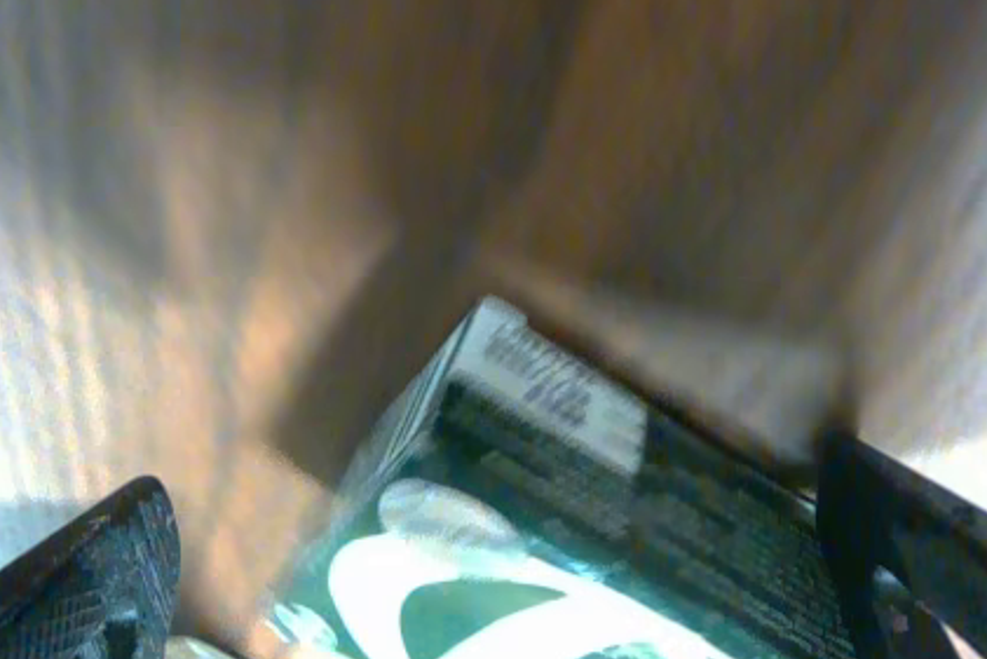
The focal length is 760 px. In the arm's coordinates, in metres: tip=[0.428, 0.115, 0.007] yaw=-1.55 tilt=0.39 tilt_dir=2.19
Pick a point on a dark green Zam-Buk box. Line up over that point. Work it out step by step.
Dark green Zam-Buk box: pixel (556, 538)
Going straight down, the gripper lands at: (472, 524)
Gap right in the image: about 0.012 m
Gap up in the image: about 0.010 m
Image right, in the arm's axes = (cos(yaw), sin(yaw)) = (cos(-1.55), sin(-1.55)) = (0.021, -1.000)
Image up, in the arm's axes = (-sin(yaw), cos(yaw)) = (1.000, 0.021)
Move = gap right * image right + gap up * image up = 0.012 * (0.021, -1.000) + 0.010 * (1.000, 0.021) = (0.010, -0.012) m
Target = tip + move = (0.428, 0.115) + (0.010, -0.012) = (0.438, 0.103) m
Length of the move = sqrt(0.010^2 + (-0.012)^2) = 0.016 m
Lined up already (within 0.02 m)? 0.016 < 0.02, so yes
